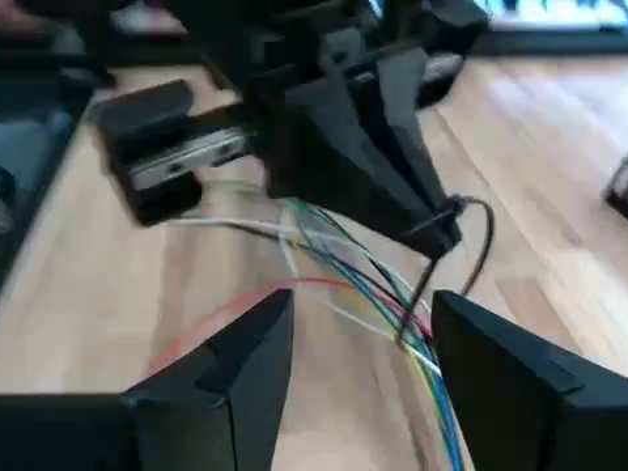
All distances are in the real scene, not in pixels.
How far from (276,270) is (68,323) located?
129mm

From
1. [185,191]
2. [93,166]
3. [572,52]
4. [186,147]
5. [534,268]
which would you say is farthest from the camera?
[572,52]

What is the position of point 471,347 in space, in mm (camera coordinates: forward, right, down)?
(82, 31, 22)

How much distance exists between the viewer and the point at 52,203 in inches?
13.08

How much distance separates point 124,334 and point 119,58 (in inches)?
14.79

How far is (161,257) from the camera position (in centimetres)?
29.5

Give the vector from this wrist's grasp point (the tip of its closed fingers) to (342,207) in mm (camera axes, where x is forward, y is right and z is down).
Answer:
(66, -2, -30)

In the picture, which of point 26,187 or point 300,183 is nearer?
point 300,183

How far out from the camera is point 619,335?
0.838 ft

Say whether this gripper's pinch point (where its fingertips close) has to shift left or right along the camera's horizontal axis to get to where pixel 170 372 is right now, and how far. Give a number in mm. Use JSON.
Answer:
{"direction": "left", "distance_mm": 35}

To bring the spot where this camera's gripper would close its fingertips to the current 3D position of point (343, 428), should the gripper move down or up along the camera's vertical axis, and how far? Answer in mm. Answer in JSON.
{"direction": "down", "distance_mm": 80}

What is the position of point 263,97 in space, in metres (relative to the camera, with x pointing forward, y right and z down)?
(0.154, -0.018, -0.050)

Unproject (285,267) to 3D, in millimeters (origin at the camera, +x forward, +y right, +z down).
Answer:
(291, -19, 22)

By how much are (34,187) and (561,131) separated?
1.612 feet

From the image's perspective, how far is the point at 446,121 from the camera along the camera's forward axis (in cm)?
43.6

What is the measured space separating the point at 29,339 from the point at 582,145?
0.483m

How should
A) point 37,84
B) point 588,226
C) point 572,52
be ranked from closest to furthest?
point 588,226
point 37,84
point 572,52

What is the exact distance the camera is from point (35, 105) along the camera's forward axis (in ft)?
1.417

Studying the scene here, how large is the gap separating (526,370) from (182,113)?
0.397 feet

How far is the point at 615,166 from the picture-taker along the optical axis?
38.4cm

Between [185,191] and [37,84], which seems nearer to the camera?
[185,191]

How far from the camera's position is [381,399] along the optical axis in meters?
0.225

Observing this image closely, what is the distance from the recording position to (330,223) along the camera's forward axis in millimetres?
323

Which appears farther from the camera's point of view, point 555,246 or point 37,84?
point 37,84

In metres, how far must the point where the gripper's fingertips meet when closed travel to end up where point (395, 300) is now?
0.170

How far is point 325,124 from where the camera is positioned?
0.153 metres

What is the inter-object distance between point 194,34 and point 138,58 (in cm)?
35.2
